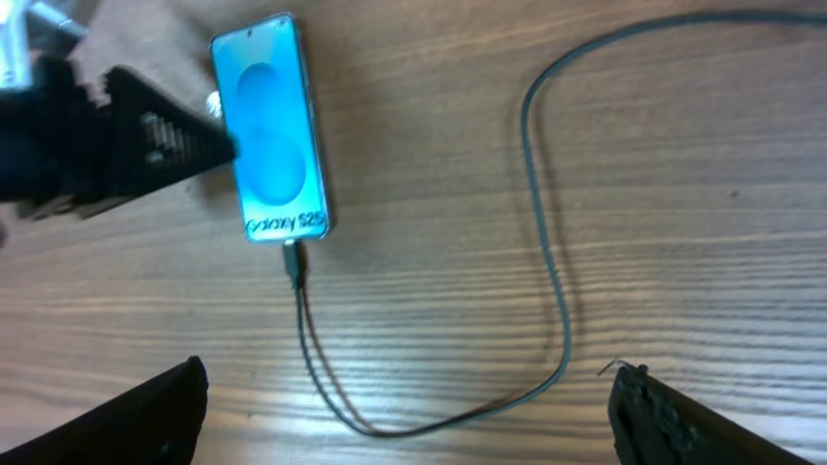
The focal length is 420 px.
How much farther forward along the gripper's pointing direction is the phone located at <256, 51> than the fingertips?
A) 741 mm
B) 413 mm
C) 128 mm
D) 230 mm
D

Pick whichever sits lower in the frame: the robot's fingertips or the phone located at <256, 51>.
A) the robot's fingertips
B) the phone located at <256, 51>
A

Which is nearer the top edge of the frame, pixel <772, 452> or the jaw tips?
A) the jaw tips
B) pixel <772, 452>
A

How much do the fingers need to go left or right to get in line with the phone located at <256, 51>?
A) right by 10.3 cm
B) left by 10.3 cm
B

